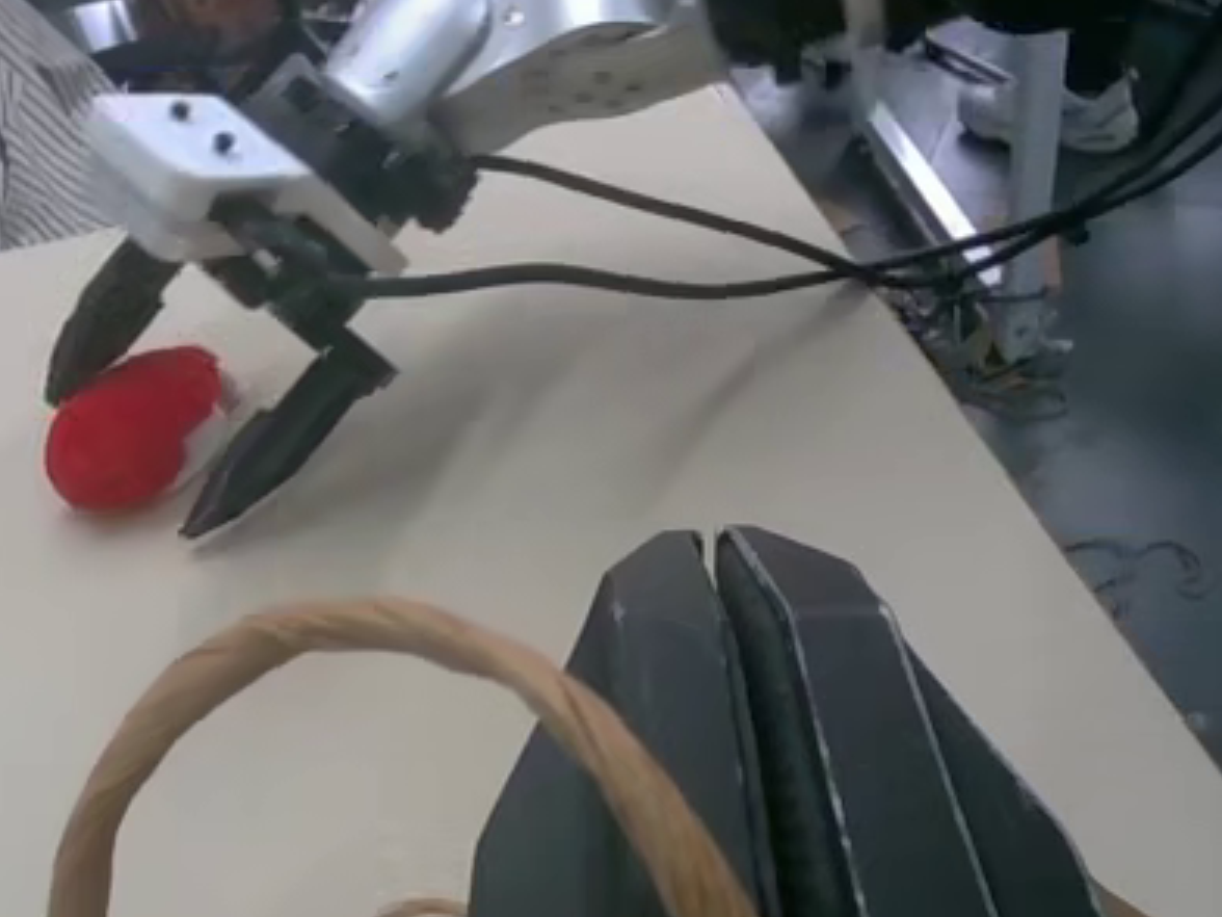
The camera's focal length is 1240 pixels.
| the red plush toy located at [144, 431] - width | 4 centimetres |
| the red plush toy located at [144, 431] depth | 42 centimetres |
